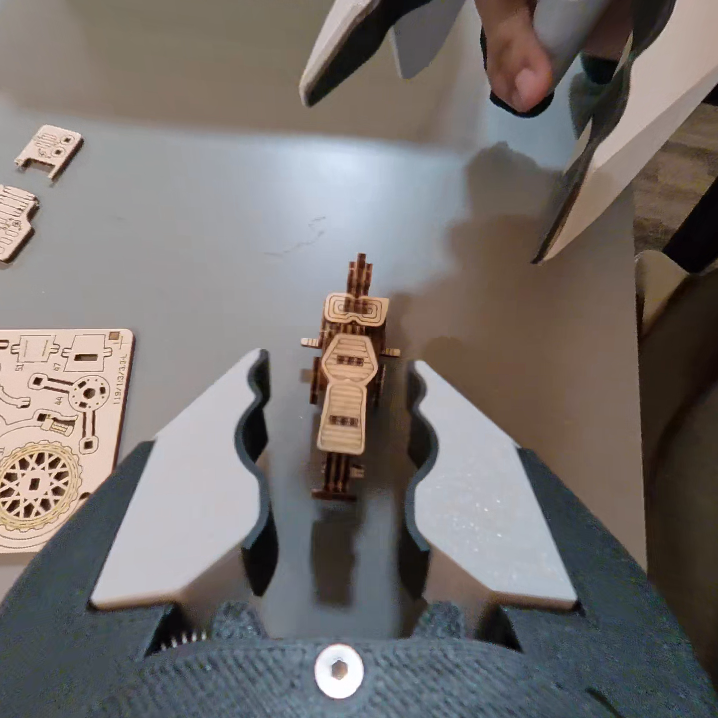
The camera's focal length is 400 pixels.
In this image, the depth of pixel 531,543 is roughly 0.069 metres.
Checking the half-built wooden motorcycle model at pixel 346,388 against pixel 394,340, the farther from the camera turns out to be pixel 394,340.
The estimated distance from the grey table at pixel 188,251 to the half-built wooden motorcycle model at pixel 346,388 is 0.120 metres.
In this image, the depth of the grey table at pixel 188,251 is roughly 0.197 metres.
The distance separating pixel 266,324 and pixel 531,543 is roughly 0.145 metres.
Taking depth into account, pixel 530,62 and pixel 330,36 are 0.087 metres apart.
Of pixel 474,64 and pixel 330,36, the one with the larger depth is pixel 474,64.
